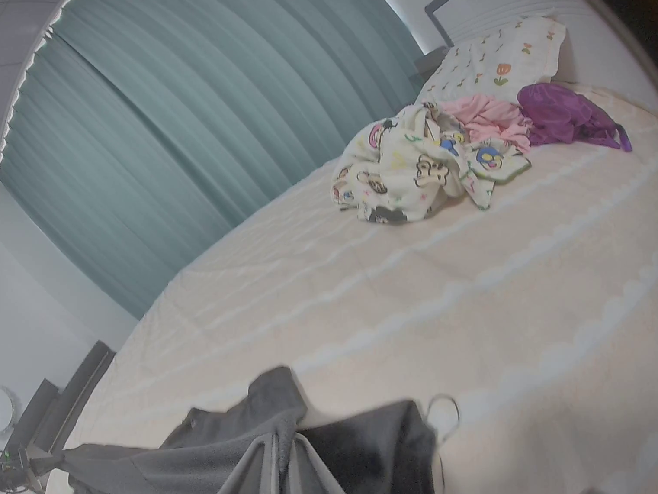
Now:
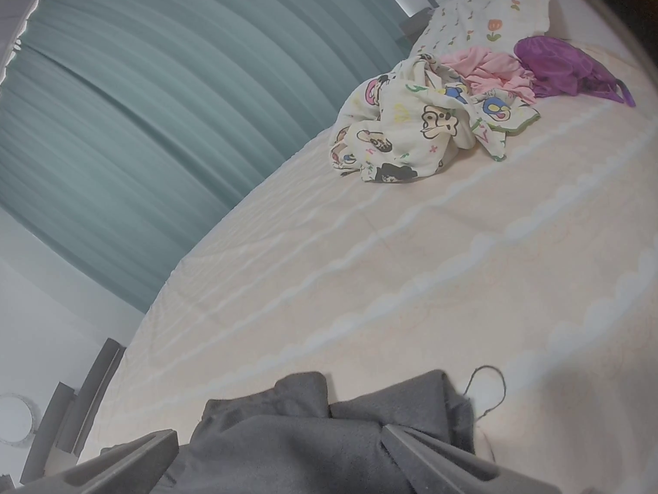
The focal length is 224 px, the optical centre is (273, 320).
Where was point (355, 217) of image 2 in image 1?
[347, 253]
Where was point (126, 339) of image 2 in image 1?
[117, 344]
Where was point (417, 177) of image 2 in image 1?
[407, 221]
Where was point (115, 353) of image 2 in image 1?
[103, 356]
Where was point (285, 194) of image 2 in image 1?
[286, 221]
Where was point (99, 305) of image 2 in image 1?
[93, 305]
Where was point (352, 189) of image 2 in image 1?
[348, 226]
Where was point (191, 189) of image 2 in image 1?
[197, 203]
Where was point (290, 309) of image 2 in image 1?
[279, 334]
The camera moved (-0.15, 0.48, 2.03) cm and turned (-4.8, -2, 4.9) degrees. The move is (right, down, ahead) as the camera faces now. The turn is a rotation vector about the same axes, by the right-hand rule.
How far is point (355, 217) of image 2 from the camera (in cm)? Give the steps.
Same point in image 1: (347, 253)
Lens distortion: too large to triangulate
Depth: about 22.9 cm
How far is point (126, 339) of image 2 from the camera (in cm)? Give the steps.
Same point in image 1: (117, 344)
Lens distortion: too large to triangulate
Depth: about 216.7 cm
